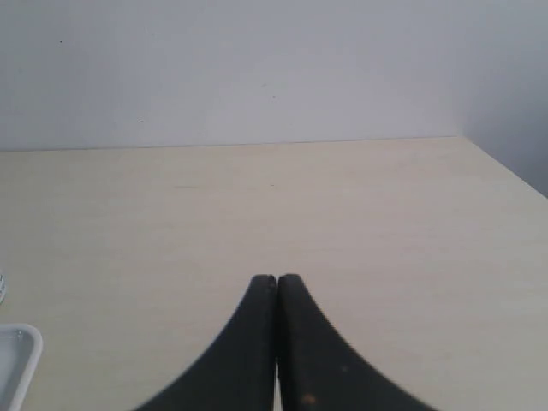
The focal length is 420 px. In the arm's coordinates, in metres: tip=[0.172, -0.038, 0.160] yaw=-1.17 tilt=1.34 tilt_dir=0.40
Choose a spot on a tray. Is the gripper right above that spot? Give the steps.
Tray: pixel (19, 364)
Spot straight below the gripper: below the picture
Gap right in the picture ≈ -0.188 m
Gap up in the picture ≈ 0.112 m
Picture right, in the arm's axes = (cos(yaw), sin(yaw)) = (cos(-1.17), sin(-1.17)) = (0.390, -0.921)
Picture up, in the arm's axes = (-sin(yaw), cos(yaw)) = (0.921, 0.390)
Move = gap right · picture right + gap up · picture up = -0.188 · (0.390, -0.921) + 0.112 · (0.921, 0.390) = (0.030, 0.217) m
Goal = tip + move = (0.172, -0.038) + (0.030, 0.217) = (0.202, 0.179) m
Length of the move = √(0.030² + 0.217²) = 0.219 m
Lined up (within 0.02 m)? 0.219 ≥ 0.02, so no
